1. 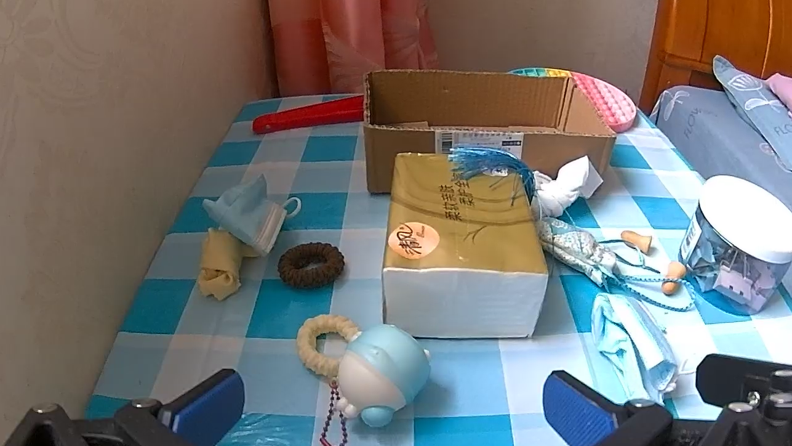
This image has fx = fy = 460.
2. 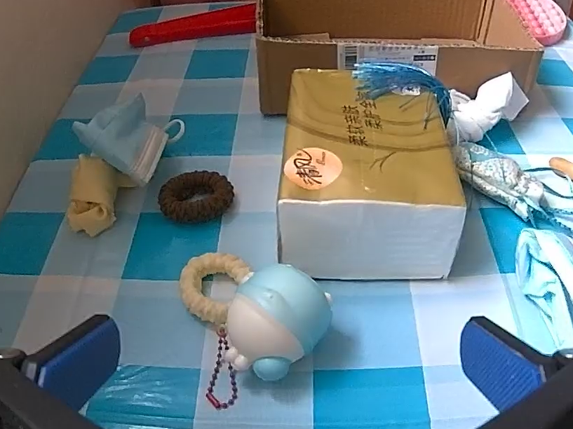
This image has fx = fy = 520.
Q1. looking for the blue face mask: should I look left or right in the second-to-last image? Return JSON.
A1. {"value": "right"}

